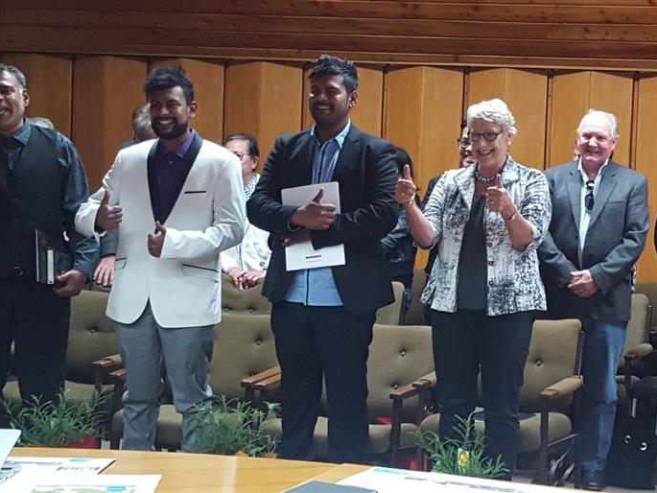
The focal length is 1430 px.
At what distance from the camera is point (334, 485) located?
2.39m

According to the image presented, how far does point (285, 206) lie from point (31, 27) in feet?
11.6

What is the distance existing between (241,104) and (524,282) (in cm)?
337

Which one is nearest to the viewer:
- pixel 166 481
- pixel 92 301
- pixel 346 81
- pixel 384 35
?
pixel 166 481

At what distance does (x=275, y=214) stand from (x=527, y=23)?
269 cm

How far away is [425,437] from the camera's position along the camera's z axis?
4.41 m

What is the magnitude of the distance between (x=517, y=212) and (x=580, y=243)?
0.48 meters

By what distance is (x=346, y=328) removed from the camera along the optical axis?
4.24 metres

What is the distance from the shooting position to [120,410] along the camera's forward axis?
474 centimetres

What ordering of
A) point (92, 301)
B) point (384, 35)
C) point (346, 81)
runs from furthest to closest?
point (384, 35) → point (92, 301) → point (346, 81)

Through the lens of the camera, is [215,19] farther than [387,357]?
Yes

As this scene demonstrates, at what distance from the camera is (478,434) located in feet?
14.1

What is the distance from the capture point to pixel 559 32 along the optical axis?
6.52m

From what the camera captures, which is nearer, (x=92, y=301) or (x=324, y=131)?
(x=324, y=131)

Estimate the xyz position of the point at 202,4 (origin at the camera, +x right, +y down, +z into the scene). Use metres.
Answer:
(-0.59, -1.15, 6.95)

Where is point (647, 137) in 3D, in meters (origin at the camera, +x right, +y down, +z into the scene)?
(1.53, -0.52, 6.73)

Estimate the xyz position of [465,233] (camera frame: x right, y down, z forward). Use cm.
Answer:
(41, -4, 431)

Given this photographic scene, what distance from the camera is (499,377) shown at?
14.0 feet

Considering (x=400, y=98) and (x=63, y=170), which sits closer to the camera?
(x=63, y=170)

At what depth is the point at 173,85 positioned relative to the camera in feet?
14.0

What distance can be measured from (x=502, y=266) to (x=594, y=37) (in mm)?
2592

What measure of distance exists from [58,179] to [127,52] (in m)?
2.89

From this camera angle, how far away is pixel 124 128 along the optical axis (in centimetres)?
744
